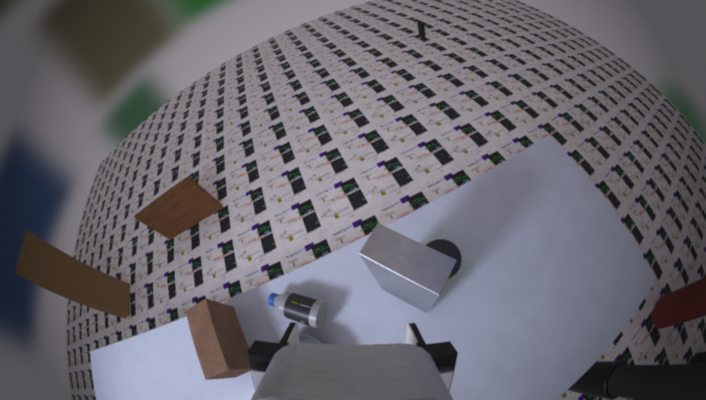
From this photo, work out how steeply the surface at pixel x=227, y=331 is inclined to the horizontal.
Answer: ~90°
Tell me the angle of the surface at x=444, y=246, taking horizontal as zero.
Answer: ~1°
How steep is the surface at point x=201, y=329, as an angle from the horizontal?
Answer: ~0°
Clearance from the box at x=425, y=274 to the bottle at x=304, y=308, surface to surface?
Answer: ~114 millimeters
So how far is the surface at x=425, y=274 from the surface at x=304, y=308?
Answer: ~287 millimeters
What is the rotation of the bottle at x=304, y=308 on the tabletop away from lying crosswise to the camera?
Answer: ~15°
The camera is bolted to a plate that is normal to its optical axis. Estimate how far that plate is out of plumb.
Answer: ~57°
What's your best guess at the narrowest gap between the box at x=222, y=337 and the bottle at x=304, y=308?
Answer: ~110 millimeters
